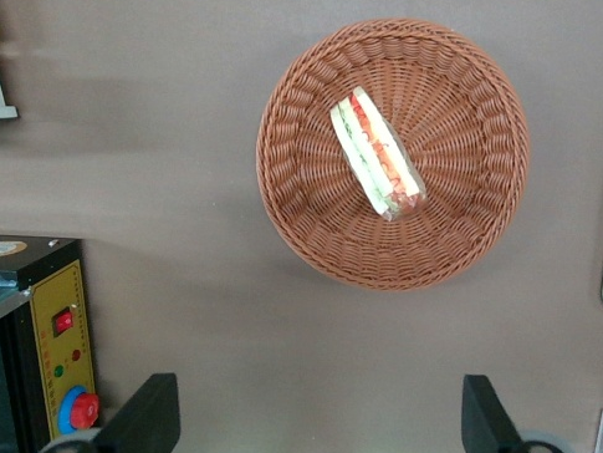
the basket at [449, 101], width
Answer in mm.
roughly 289 millimetres
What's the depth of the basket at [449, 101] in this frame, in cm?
roughly 54.1 centimetres
